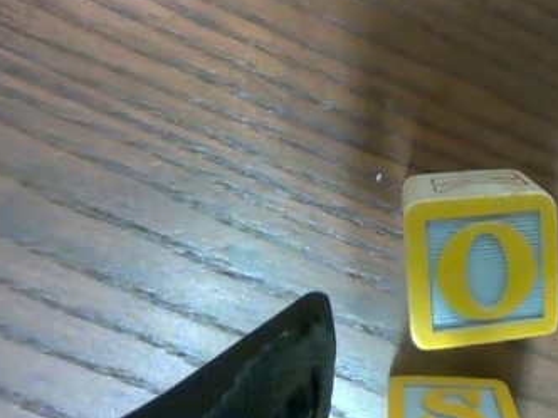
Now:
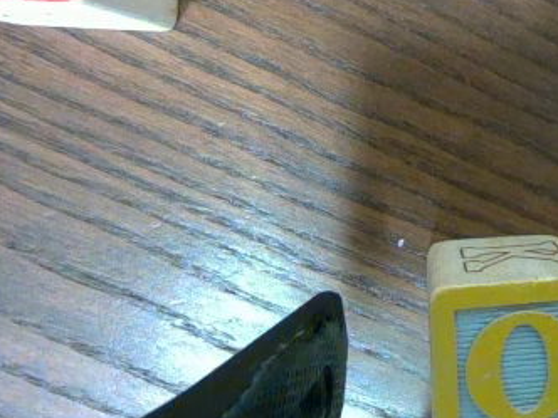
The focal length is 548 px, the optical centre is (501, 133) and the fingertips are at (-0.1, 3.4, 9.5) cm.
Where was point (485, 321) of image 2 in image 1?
[452, 231]
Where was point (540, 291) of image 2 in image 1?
[499, 204]
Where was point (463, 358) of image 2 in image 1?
[433, 263]
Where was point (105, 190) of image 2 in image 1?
[109, 132]
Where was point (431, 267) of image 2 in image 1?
[405, 196]
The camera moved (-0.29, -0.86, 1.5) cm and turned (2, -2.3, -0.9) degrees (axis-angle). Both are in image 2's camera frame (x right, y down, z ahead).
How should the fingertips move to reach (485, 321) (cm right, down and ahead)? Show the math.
In image 1: (452, 231)
Lens distortion: small
With the camera's turn undone = (452, 231) rotated by (-2, 2.3, 0.9) degrees = (472, 250)
Shift in y = 250 - 321 = -71 px
Pixels from centre = 250 - 133 = 117 px
Depth = (focal length * move down - pixels from centre * move ahead) / shift = (548 * (-0.86) - 117 * 1.5) / (-71) = (-471.28 - 175.5) / (-71) = -646.78 / (-71) = 9.1 cm
Right of the camera = (x - centre x) * depth / focal length = (485 - 501) * 9.1 / 548 = -0.3 cm
Down from the camera = (y - centre y) * depth / focal length = (321 - 133) * 9.1 / 548 = 3.1 cm
From the fingertips = (right, down, depth) - fingertips = (-0.3, 3.1, 9.1) - (-0.1, 3.4, 9.5) = (-0.2, -0.3, -0.4) cm
Would closing now pinch that exact spot? yes
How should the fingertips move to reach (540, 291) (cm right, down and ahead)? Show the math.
In image 1: (499, 204)
Lens distortion: small
With the camera's turn undone = (499, 204) rotated by (-2, 2.3, 0.9) degrees = (520, 224)
Shift in y = 224 - 291 = -67 px
Pixels from centre = 224 - 133 = 91 px
Depth = (focal length * move down - pixels from centre * move ahead) / shift = (548 * (-0.86) - 91 * 1.5) / (-67) = (-471.28 - 136.5) / (-67) = -607.78 / (-67) = 9.1 cm
Right of the camera = (x - centre x) * depth / focal length = (540 - 501) * 9.1 / 548 = 0.6 cm
Down from the camera = (y - centre y) * depth / focal length = (291 - 133) * 9.1 / 548 = 2.6 cm
From the fingertips = (right, down, depth) - fingertips = (0.6, 2.6, 9.1) - (-0.1, 3.4, 9.5) = (0.7, -0.8, -0.4) cm
Would closing now pinch that exact spot? yes
